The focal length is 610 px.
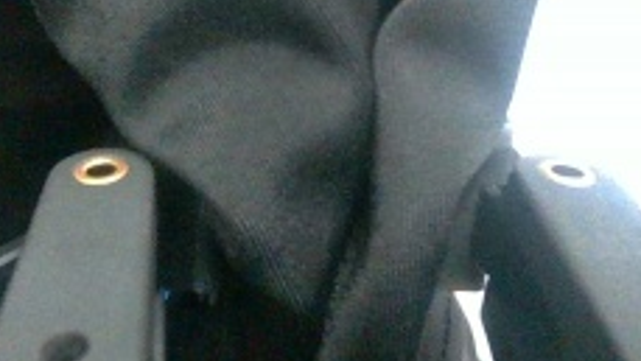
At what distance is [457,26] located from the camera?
84 mm

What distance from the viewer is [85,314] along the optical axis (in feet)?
0.183

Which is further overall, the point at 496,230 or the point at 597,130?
the point at 597,130

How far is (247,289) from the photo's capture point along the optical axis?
82mm

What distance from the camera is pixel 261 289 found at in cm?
8.1

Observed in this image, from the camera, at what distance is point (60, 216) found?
0.068m

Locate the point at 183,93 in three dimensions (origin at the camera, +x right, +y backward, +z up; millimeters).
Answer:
(-19, -82, 12)

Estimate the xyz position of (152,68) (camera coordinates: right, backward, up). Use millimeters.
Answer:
(-23, -82, 15)

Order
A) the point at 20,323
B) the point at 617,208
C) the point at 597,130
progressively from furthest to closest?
the point at 597,130 > the point at 617,208 > the point at 20,323

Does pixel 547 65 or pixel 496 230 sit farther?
pixel 547 65

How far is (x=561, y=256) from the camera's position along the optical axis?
0.069 meters

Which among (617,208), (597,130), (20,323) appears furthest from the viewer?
(597,130)

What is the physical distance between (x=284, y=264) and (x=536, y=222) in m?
0.031

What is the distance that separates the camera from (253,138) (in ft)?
0.265

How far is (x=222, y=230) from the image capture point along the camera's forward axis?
0.079 meters

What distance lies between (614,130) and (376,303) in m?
0.300

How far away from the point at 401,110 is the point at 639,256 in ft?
0.107

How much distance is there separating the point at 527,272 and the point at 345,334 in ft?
0.078

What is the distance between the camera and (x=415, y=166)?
0.268ft

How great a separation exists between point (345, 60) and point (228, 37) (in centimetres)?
1.7

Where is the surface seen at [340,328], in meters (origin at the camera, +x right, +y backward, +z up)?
(0.002, -0.081, -0.019)

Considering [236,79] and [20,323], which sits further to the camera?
[236,79]
